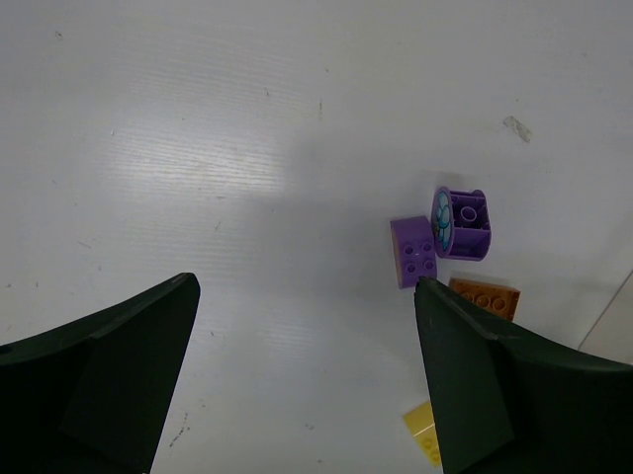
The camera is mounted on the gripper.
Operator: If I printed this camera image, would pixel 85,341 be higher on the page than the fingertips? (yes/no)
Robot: no
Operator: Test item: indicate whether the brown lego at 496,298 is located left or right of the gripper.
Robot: right
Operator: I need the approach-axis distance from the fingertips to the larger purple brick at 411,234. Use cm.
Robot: 13.3
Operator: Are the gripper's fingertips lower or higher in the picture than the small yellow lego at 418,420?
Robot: higher
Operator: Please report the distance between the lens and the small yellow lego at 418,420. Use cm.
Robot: 37.1
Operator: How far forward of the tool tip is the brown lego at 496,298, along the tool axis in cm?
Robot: 10.3
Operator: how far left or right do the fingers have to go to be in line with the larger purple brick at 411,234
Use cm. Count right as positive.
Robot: 8.6
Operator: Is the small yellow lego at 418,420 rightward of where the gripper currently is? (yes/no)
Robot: yes
